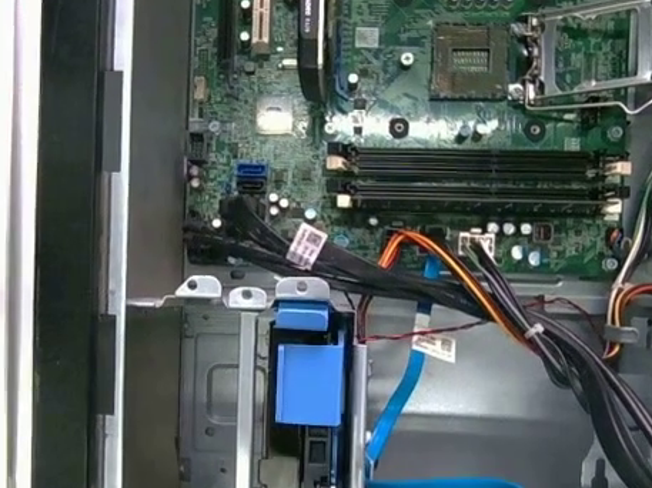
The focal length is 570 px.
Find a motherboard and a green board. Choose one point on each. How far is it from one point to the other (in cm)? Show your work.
Motherboard: pixel (377, 96), depth ≈ 32.1 cm
Green board: pixel (254, 114), depth ≈ 32.6 cm
Offset in the image plane ≈ 7.1 cm
Depth offset = 32.6 - 32.1 = 0.5 cm
Straight-line distance = √(offset in the image plane² + depth offset²) = √(7.1² + 0.5²) = 7.1 cm
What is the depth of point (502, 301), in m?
0.265
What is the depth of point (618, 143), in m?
0.310
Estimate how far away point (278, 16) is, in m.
0.322
